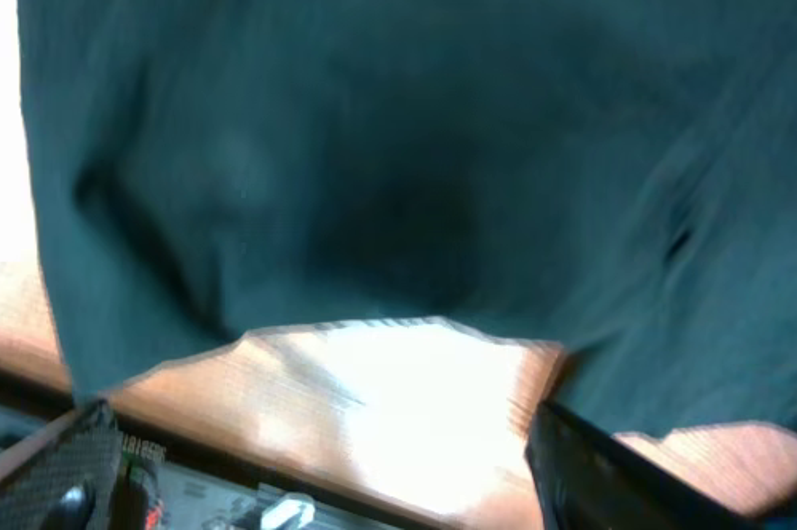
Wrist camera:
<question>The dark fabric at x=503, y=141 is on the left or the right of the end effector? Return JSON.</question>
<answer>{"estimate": "right"}</answer>
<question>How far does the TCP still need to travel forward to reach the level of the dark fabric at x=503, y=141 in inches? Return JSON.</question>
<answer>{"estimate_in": 6.5}</answer>
